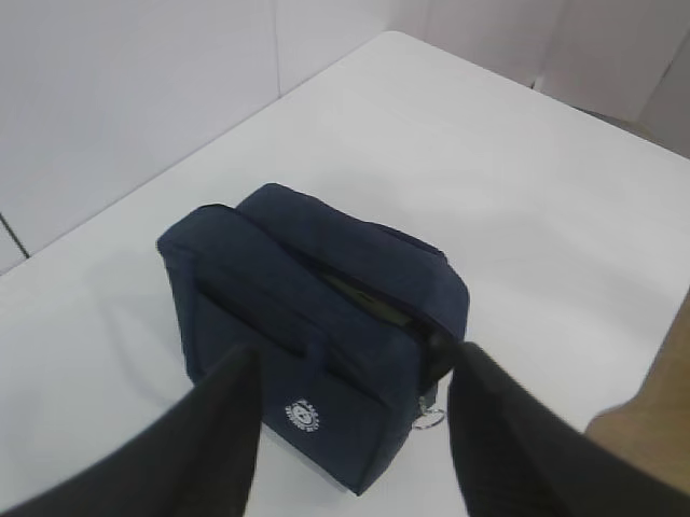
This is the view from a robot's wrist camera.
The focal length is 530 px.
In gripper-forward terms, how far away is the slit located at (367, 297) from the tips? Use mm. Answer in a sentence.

In the pointing direction, the distance still to close between the jaws and the slit located at (367, 297) is 232 millimeters.

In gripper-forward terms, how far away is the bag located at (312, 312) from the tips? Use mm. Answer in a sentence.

In the pointing direction, the distance still to close between the jaws and the bag located at (312, 312) is 207 millimeters.

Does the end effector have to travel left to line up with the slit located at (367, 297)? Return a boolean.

False

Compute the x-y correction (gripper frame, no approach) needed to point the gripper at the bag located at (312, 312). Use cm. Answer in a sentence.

To center the bag located at (312, 312) on the tool axis, the gripper moves 2.5 centimeters left and 9.7 centimeters down.

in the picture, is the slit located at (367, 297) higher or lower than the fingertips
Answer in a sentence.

In the picture, the slit located at (367, 297) appears higher than the fingertips.

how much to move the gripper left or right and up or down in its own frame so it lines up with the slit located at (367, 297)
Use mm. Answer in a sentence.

To center the slit located at (367, 297) on the tool axis, the gripper moves 12 millimeters right and 98 millimeters down.

